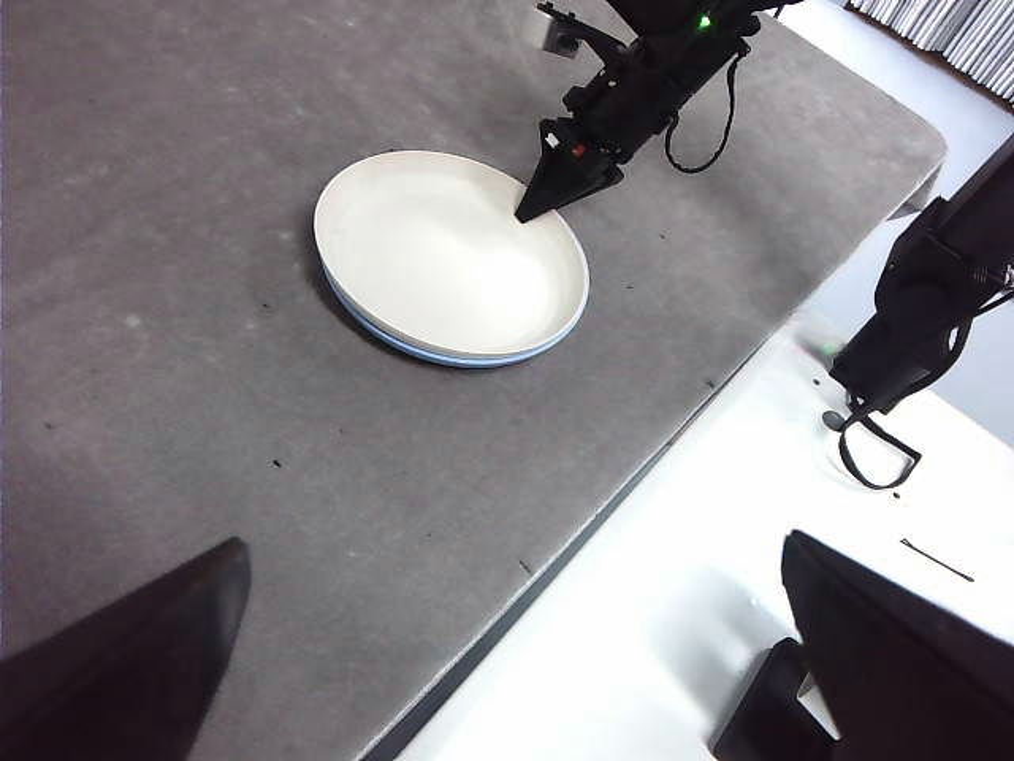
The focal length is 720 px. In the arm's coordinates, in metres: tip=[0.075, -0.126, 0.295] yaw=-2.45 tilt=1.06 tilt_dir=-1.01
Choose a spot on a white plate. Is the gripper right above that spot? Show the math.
White plate: at (423, 246)
Going straight down, the gripper lands: below the image
Error right in the image ≈ -0.018 m
Error up in the image ≈ 0.372 m
Image right, in the arm's axes = (cos(yaw), sin(yaw)) = (cos(-2.45), sin(-2.45)) = (-0.770, -0.638)
Image up, in the arm's axes = (-sin(yaw), cos(yaw)) = (0.638, -0.770)
Move = error right · image right + error up · image up = -0.018 · (-0.770, -0.638) + 0.372 · (0.638, -0.770) = (0.251, -0.275) m
Goal = tip + move = (0.075, -0.126) + (0.251, -0.275) = (0.326, -0.401) m
Distance to move = √(0.251² + (-0.275)²) = 0.372 m
Lined up (within 0.02 m)? 0.372 ≥ 0.02, so no
